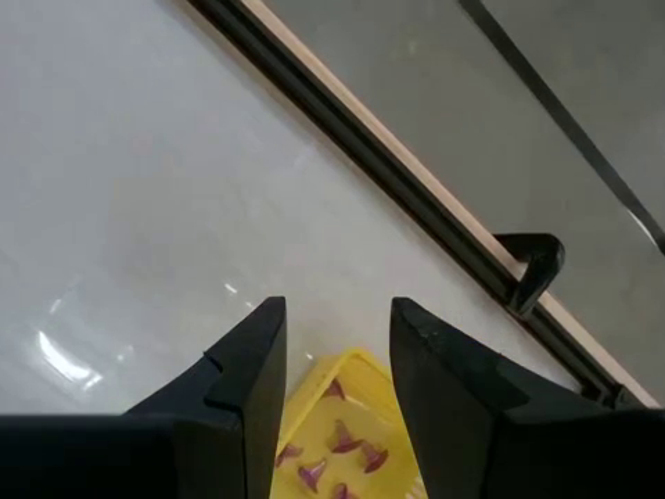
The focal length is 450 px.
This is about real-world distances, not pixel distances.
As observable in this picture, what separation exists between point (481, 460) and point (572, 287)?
173.9 cm

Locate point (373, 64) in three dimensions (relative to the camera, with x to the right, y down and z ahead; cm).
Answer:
(11.7, -54.0, 132.4)

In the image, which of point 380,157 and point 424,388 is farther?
point 380,157

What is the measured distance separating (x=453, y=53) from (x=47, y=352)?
1467mm

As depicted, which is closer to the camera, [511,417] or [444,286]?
[511,417]

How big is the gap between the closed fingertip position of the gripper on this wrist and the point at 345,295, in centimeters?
24.7

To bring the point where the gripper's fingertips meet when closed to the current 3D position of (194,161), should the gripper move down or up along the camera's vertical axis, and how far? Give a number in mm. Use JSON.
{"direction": "up", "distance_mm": 80}

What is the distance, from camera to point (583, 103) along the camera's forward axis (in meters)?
1.664

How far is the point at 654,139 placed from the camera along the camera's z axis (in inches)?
71.03

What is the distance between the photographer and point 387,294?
1.218 feet

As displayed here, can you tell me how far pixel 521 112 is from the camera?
1.544 meters

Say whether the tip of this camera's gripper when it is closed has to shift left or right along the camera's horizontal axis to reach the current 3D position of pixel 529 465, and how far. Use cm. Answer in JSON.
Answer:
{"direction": "right", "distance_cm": 2.0}

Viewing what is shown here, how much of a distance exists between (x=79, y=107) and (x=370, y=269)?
0.238 meters

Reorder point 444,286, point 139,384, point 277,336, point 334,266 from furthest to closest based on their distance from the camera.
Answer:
point 444,286, point 334,266, point 139,384, point 277,336

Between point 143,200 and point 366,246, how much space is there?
0.171 m

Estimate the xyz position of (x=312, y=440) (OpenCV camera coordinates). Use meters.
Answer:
(-0.015, 0.141, 0.335)

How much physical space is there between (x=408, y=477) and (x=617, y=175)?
5.689ft

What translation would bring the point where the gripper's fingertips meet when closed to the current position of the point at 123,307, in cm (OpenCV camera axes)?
(-14.2, 2.0, 18.1)

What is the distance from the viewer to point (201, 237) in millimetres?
312

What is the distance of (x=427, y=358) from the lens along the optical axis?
0.084m

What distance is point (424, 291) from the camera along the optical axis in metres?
0.385

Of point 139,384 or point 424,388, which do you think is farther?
point 139,384

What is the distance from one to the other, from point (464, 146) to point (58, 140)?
4.362 ft

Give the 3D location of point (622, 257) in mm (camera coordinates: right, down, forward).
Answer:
(1059, 28, 1711)

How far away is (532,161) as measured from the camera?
155.5 centimetres

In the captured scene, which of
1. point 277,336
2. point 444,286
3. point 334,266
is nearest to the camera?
point 277,336

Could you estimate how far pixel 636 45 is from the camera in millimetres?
1786
